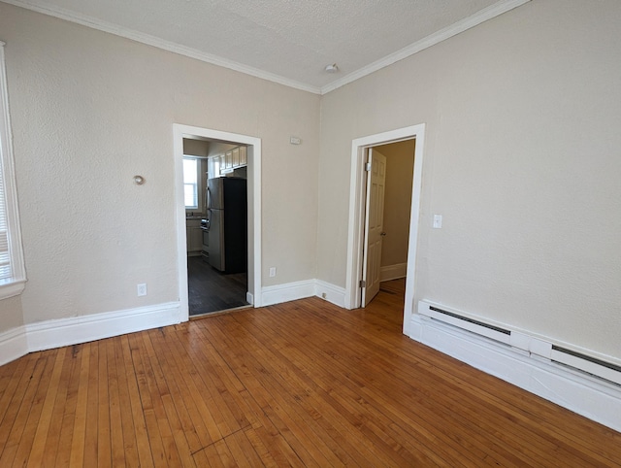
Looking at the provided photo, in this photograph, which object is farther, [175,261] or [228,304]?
[228,304]

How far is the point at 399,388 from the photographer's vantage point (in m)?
2.09

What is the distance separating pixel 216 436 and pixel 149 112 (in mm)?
2854

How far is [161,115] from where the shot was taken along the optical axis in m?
2.85

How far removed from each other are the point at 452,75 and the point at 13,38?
361cm

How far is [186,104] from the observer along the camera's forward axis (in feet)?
9.73

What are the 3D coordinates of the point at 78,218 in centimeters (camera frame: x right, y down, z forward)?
(-211, -14, 254)

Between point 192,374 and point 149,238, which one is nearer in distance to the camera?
point 192,374

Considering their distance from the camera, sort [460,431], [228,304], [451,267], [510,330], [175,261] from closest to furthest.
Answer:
[460,431], [510,330], [451,267], [175,261], [228,304]

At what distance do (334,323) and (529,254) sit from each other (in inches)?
77.5

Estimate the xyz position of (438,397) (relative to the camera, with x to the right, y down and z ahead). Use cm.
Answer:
(91, 117, 200)

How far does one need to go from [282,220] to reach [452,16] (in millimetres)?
2670

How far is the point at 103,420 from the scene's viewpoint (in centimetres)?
172

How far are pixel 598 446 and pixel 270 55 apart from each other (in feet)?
13.2

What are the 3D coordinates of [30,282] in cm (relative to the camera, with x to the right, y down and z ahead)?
(-240, 41, 240)

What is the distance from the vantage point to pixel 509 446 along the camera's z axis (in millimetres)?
1600

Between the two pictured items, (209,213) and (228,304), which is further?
(209,213)

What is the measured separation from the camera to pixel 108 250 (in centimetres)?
270

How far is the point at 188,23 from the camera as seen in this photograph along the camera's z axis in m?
2.47

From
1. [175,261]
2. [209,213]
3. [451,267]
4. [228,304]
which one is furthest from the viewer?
[209,213]

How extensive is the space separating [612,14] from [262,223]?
333 centimetres

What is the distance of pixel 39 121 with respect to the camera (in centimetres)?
234

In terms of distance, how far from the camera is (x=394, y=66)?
295 cm
